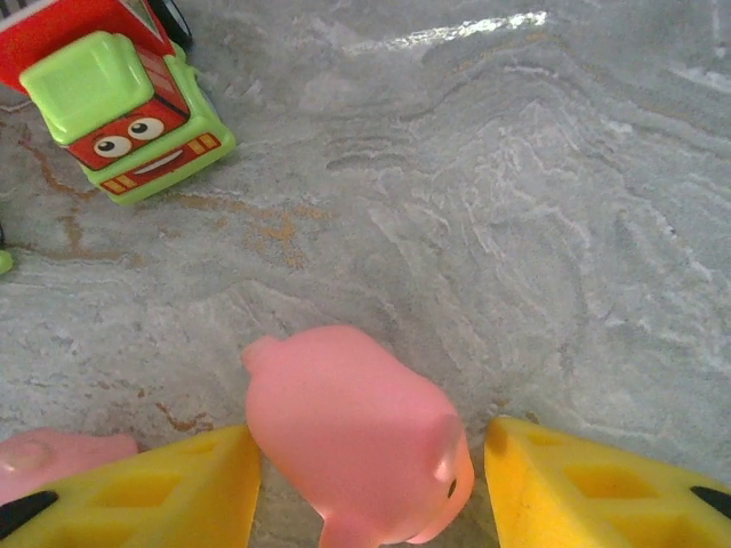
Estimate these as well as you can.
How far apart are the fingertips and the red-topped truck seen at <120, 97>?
approximately 8.1 cm
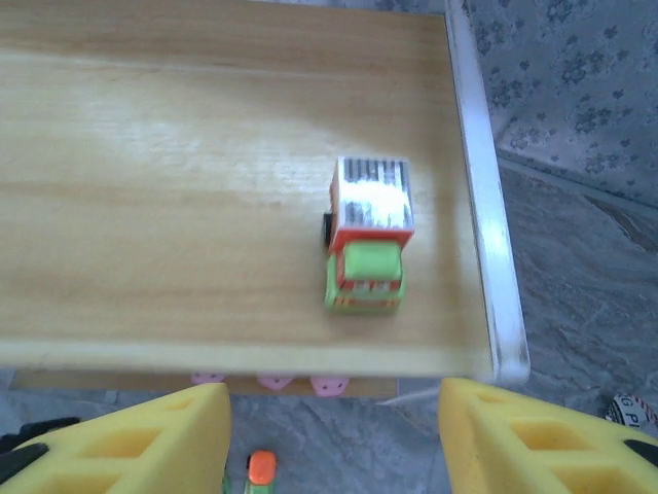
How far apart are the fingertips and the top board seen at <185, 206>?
approximately 11.3 cm
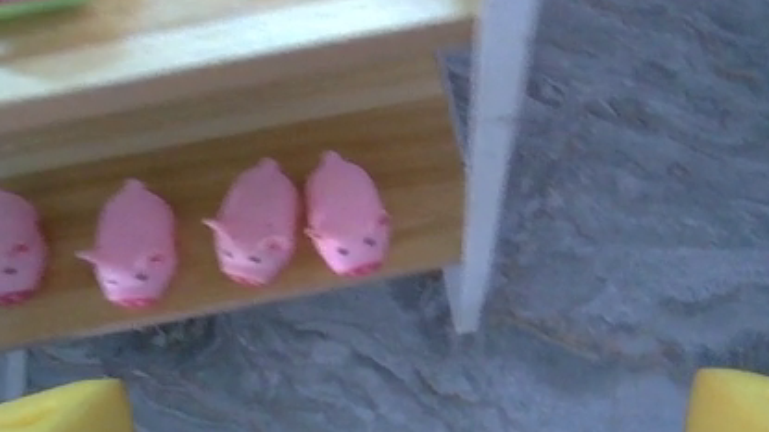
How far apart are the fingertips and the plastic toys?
approximately 20.5 cm
